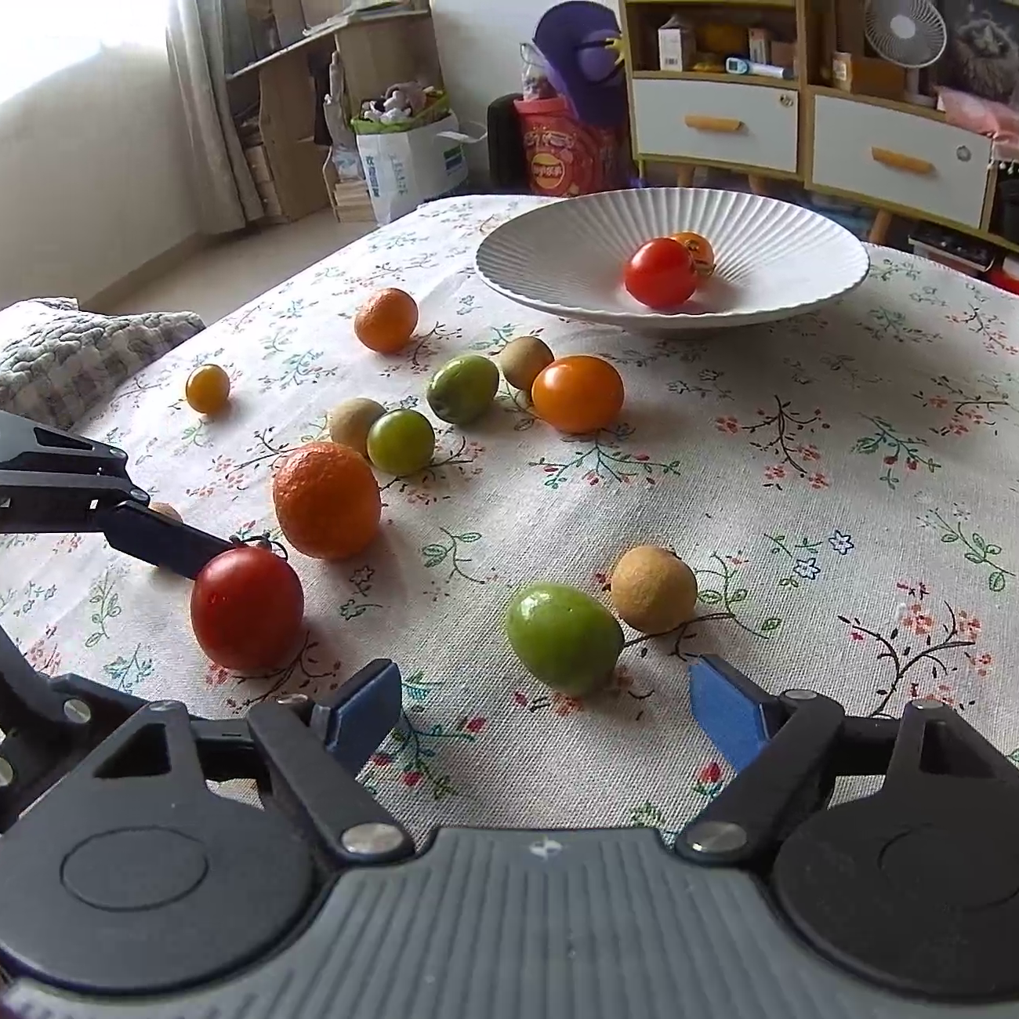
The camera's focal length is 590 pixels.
Give your best guess for how wide the green fruit near x=564, y=637 is. Give it in cm.
3.4 cm
Find the true width of the tan fruit near x=654, y=589. Give it in cm.
2.5 cm
The grey cushion near x=62, y=353 or the green fruit near x=564, y=637, which one's closer?
the green fruit
Say how far the grey cushion near x=62, y=353 is from the green fruit near x=564, y=637. Give it in cm.
45.2 cm
